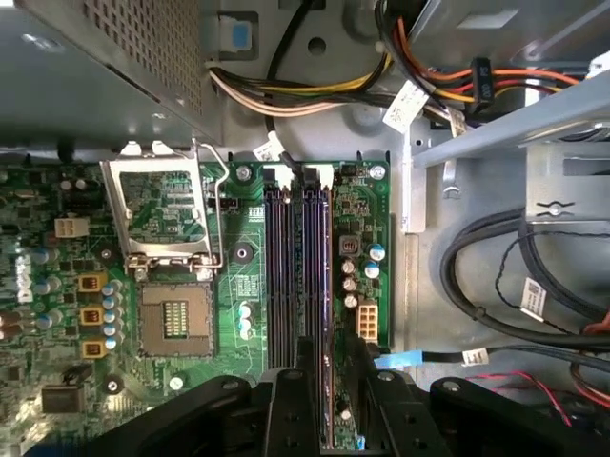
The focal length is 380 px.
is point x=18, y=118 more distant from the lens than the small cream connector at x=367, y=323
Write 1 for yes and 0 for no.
0

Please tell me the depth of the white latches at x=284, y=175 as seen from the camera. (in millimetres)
About 188 millimetres

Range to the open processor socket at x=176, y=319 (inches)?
About 8.2 inches

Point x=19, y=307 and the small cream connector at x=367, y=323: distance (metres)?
About 0.193 metres

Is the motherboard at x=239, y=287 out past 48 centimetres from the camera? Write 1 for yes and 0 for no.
0

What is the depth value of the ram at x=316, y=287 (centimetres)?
About 20.3 centimetres

